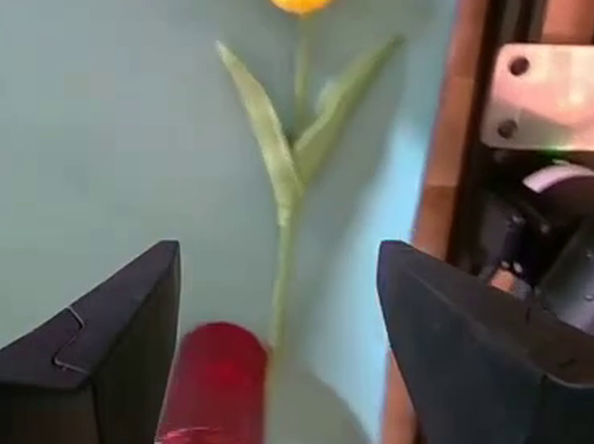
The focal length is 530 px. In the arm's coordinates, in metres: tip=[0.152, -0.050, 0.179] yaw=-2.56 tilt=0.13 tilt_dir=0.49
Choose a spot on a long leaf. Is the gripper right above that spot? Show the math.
Long leaf: pixel (268, 132)
Going straight down, the gripper lands at: (308, 97)
Gap right in the image ≈ -0.020 m
Gap up in the image ≈ -0.018 m
Image right, in the arm's axes = (cos(yaw), sin(yaw)) = (cos(-2.56), sin(-2.56)) = (-0.836, -0.549)
Image up, in the arm's axes = (-sin(yaw), cos(yaw)) = (0.549, -0.836)
Move = gap right · image right + gap up · image up = -0.020 · (-0.836, -0.549) + (-0.018) · (0.549, -0.836) = (0.007, 0.026) m
New position = tip + move = (0.152, -0.050) + (0.007, 0.026) = (0.159, -0.024) m
Distance to move = √(0.007² + 0.026²) = 0.027 m
Lined up (within 0.02 m)? 0.027 ≥ 0.02, so no
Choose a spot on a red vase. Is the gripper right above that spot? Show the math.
Red vase: pixel (210, 428)
Going straight down, the gripper lands at: (308, 97)
Gap right in the image ≈ -0.041 m
Gap up in the image ≈ -0.152 m
Image right, in the arm's axes = (cos(yaw), sin(yaw)) = (cos(-2.56), sin(-2.56)) = (-0.836, -0.549)
Image up, in the arm's axes = (-sin(yaw), cos(yaw)) = (0.549, -0.836)
Move = gap right · image right + gap up · image up = -0.041 · (-0.836, -0.549) + (-0.152) · (0.549, -0.836) = (-0.049, 0.150) m
New position = tip + move = (0.152, -0.050) + (-0.049, 0.150) = (0.103, 0.100) m
Distance to move = √((-0.049)² + 0.150²) = 0.158 m
Lined up (within 0.02 m)? 0.158 ≥ 0.02, so no
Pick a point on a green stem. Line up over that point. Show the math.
Green stem: pixel (301, 123)
Going straight down, the gripper lands at: (308, 97)
Gap right in the image ≈ -0.003 m
Gap up in the image ≈ -0.014 m
Image right, in the arm's axes = (cos(yaw), sin(yaw)) = (cos(-2.56), sin(-2.56)) = (-0.836, -0.549)
Image up, in the arm's axes = (-sin(yaw), cos(yaw)) = (0.549, -0.836)
Move = gap right · image right + gap up · image up = -0.003 · (-0.836, -0.549) + (-0.014) · (0.549, -0.836) = (-0.005, 0.013) m
New position = tip + move = (0.152, -0.050) + (-0.005, 0.013) = (0.147, -0.037) m
Distance to move = √((-0.005)² + 0.013²) = 0.014 m
Lined up to begin with (within 0.02 m)? 0.014 < 0.02, so yes
